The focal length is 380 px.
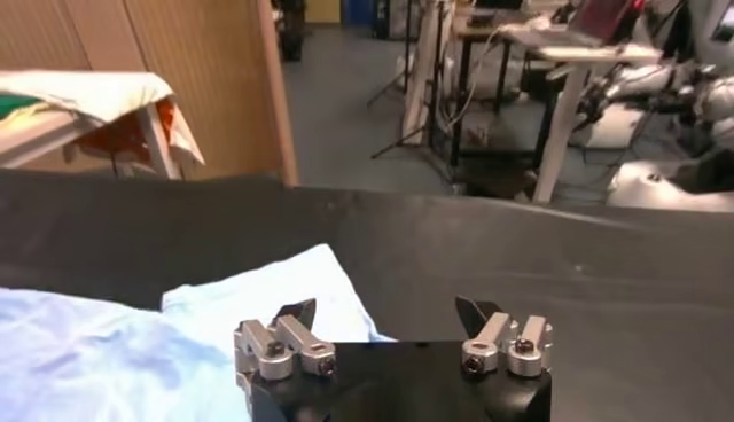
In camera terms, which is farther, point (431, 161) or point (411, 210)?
point (431, 161)

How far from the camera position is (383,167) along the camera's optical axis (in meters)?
2.315

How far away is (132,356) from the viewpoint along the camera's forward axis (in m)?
0.300

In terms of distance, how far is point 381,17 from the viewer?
18.183 ft

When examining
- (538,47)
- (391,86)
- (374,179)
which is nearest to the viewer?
(538,47)

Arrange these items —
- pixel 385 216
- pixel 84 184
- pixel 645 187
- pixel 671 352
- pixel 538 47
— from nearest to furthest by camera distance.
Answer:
pixel 671 352
pixel 385 216
pixel 84 184
pixel 538 47
pixel 645 187

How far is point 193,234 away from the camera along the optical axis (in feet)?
1.428

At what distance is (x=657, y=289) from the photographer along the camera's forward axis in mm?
355

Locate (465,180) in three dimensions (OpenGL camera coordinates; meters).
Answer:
(0.530, 0.204, -2.091)

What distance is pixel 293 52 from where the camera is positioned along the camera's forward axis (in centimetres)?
465.2

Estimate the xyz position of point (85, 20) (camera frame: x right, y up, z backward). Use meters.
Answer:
(-1.274, 0.884, -1.674)

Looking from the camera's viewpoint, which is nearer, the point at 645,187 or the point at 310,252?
the point at 310,252

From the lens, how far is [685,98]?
104.2 centimetres

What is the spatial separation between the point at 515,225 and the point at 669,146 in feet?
9.322

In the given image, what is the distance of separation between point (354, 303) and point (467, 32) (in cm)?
184.1

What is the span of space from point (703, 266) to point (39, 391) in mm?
599

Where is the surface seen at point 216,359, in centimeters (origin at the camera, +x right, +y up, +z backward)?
(-12.1, -11.2, -29.7)

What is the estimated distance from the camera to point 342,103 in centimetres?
331.5

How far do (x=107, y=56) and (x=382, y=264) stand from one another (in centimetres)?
198.1

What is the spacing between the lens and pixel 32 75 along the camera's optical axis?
0.920m

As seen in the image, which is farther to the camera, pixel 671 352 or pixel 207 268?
pixel 207 268

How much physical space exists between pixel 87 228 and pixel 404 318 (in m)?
0.393

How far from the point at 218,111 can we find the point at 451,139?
136.7 centimetres
